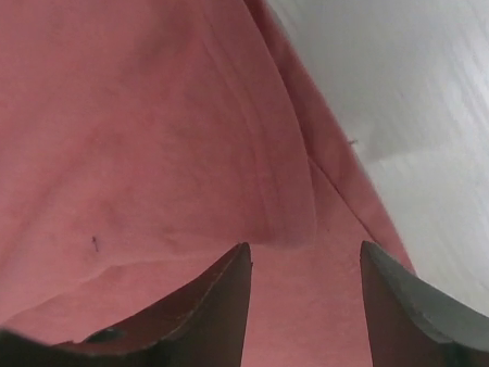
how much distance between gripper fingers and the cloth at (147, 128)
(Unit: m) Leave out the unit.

0.09

